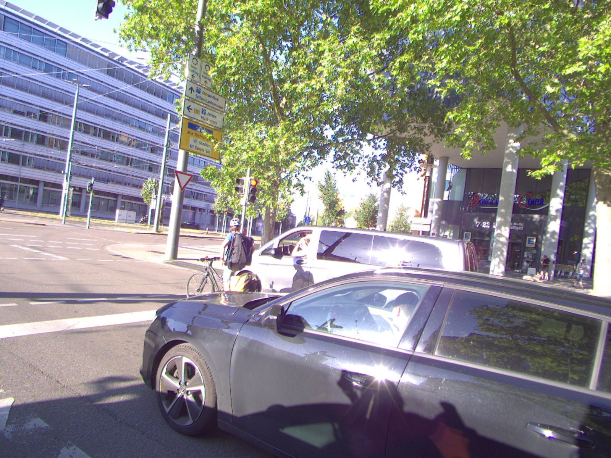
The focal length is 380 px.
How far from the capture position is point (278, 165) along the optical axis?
1418cm

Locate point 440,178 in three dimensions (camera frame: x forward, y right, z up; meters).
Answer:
(35.52, 12.52, 4.47)

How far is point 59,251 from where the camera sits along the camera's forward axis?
43.1ft

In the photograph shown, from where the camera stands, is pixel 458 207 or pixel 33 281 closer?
pixel 33 281

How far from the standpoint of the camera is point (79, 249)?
14616 mm

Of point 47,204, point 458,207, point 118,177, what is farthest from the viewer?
point 118,177

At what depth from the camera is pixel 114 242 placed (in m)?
20.0

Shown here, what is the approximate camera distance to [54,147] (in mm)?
54324

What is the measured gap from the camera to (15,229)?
19.4 meters

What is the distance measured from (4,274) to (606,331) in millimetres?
9894

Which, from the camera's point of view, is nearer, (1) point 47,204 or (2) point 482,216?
(2) point 482,216

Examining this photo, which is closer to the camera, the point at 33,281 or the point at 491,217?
the point at 33,281

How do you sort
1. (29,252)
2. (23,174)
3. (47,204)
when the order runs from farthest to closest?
(47,204) > (23,174) > (29,252)

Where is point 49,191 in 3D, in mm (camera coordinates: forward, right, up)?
(55392, -38384, 5457)

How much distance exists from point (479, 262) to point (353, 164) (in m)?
11.5

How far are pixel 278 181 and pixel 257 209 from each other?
2.21 meters

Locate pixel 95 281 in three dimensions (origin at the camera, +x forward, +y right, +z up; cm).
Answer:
(840, -478, -114)

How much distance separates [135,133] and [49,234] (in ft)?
168

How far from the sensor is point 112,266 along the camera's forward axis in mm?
10991

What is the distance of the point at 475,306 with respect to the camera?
6.71ft

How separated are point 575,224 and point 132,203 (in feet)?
209

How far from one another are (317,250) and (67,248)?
1172 cm

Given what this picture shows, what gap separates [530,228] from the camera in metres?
31.3
